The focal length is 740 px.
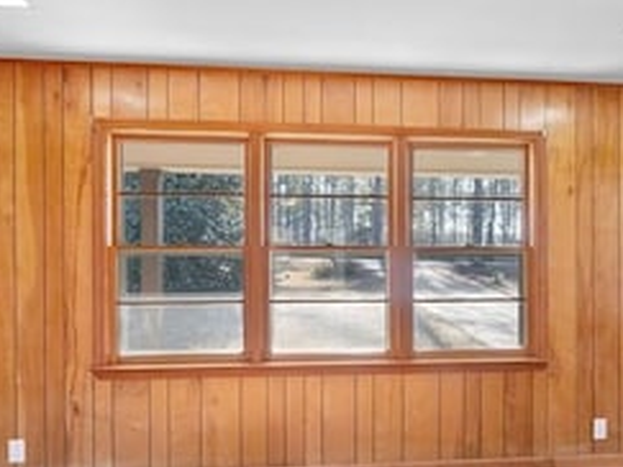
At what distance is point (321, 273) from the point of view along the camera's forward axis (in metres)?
4.46

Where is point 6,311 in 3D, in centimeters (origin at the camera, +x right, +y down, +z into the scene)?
(-166, 45, 430)

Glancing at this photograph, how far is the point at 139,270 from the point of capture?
4.42 metres

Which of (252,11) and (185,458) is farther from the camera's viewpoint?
(185,458)

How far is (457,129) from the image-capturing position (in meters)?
4.45

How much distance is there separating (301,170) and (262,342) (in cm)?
104

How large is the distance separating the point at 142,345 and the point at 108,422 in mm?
466

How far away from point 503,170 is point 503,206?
223 millimetres

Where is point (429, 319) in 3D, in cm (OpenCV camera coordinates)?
(74, 54, 448)

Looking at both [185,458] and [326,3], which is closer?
[326,3]

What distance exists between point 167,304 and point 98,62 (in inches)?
55.4

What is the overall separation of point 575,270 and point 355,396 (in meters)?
1.56

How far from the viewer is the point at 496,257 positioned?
4495 millimetres

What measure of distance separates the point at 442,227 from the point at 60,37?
2311 mm

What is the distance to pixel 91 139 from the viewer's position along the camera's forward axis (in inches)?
172

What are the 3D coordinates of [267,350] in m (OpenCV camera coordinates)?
(-0.24, 0.70, 4.40)

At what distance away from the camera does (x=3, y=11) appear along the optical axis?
11.6ft

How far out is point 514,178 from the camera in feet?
14.9

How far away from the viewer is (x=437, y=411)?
4370 mm

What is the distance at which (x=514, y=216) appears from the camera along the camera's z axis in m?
4.51
